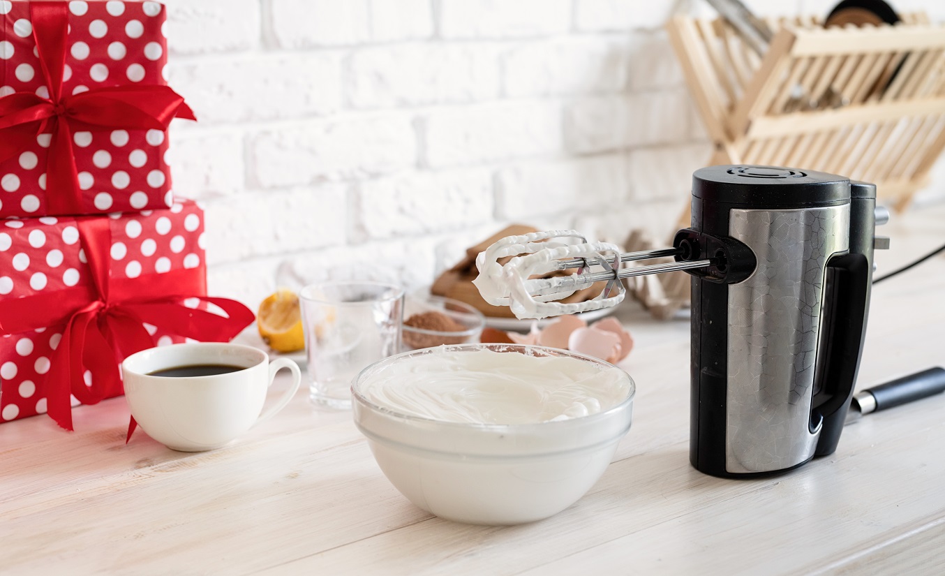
The drinking glass has a depth from the camera of 44.7 inches.
The small glass bowl located at column 435, row 335 has a depth from the camera of 48.1 inches.
The glass mixing bowl located at column 490, row 452 has a depth from the camera of 33.8 inches.
The white coffee cup has a depth from the camera of 38.9 inches.
The metal beater whisk located at column 562, row 258 has a depth from the camera of 35.1 inches.
The electric hand mixer has a depth from the camera of 37.0 inches.
The glass mixing bowl located at column 490, row 452 measures 5.9 inches across.
